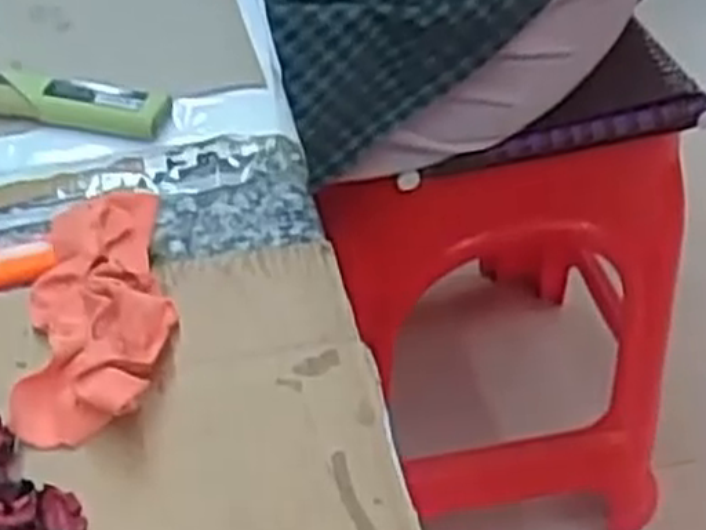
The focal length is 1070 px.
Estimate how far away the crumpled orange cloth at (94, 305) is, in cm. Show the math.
Edge pixels: (126, 191), (75, 446)
Actual span: about 8.7 cm
Span in the image = sqrt((126 - 75)^2 + (446 - 191)^2) = 260 px
Distance from the camera = focal length * actual span / span in the image = 1070 * 8.7 / 260 = 35.8 cm
